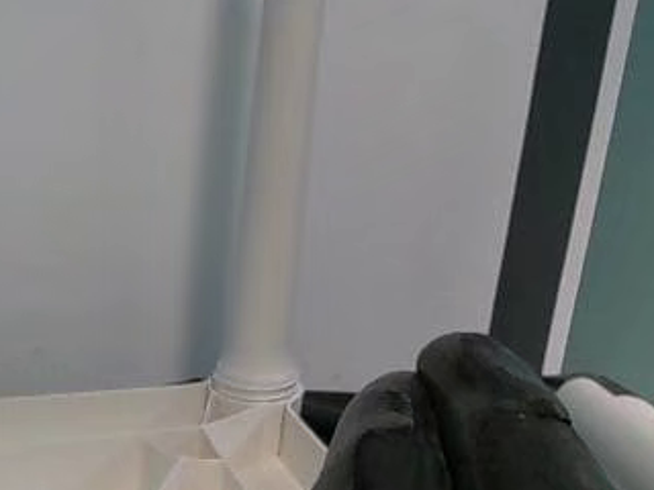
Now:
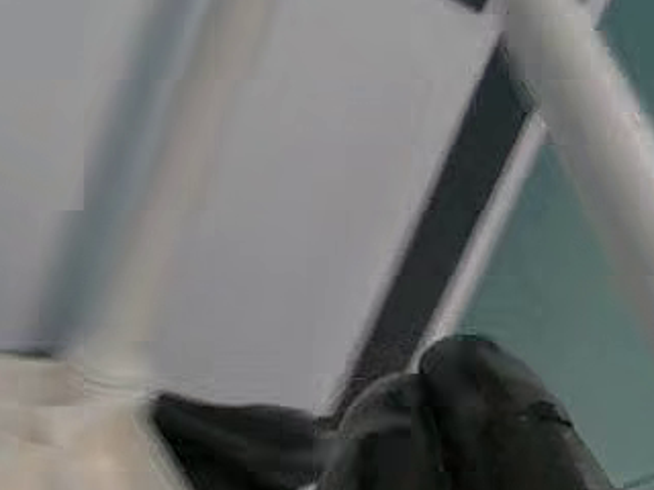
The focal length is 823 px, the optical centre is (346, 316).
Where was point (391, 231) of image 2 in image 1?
[495, 185]
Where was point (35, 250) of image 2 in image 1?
[167, 286]
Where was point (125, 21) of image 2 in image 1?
[194, 54]
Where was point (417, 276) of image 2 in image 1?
[533, 223]
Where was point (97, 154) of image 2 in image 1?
[199, 184]
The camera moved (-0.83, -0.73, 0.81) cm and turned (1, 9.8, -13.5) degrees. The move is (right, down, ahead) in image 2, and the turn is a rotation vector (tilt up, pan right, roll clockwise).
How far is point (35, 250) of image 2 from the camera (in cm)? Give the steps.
In image 1: (167, 286)
Lens distortion: small
Without the rotation = (167, 286) rotated by (-1, -9.8, 13.5) degrees = (25, 239)
Parallax in y = 239 - 250 = -11 px
Pixels from centre = 239 - 316 = -77 px
Depth = (focal length · move down - pixels from centre · move ahead) / parallax = (823 · (-0.73) - (-77) · 0.81) / (-11) = (-600.79 - (-62.37)) / (-11) = -538.42 / (-11) = 48.9 cm
